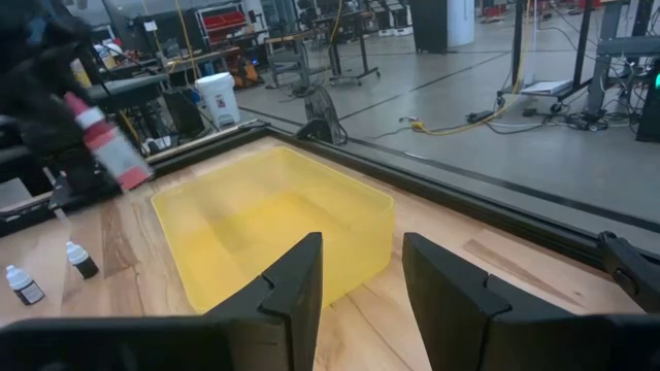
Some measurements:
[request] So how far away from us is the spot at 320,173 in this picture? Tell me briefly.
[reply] It's 409 millimeters away.
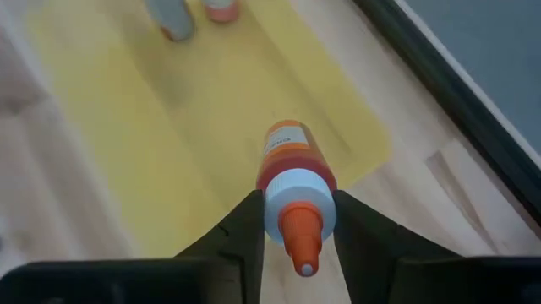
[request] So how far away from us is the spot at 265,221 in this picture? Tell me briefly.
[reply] It's 95 millimeters away.
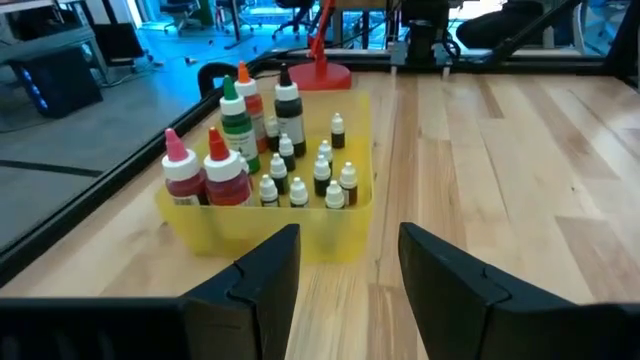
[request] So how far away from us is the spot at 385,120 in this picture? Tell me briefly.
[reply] It's 511 millimeters away.
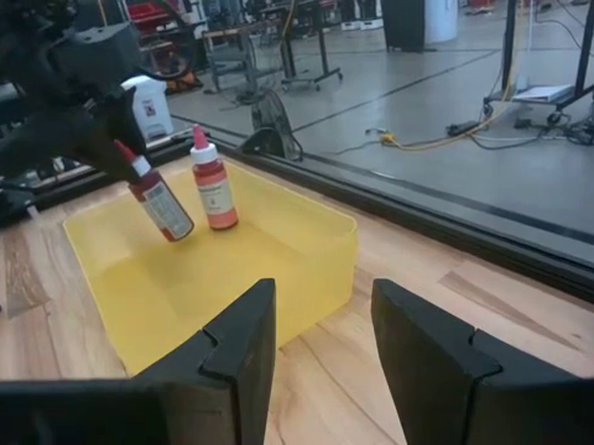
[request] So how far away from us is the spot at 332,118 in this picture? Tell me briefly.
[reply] It's 3443 millimeters away.
